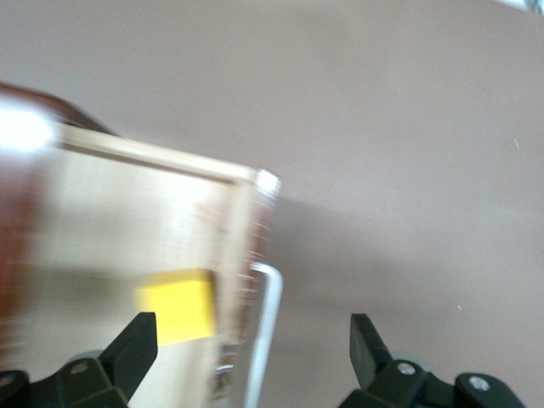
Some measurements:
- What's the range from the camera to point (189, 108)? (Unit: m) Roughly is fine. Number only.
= 0.42
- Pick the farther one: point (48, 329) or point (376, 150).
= point (376, 150)
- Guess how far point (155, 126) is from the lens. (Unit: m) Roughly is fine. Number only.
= 0.41
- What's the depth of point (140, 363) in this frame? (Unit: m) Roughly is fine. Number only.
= 0.13
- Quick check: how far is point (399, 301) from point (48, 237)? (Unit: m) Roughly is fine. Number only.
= 0.44
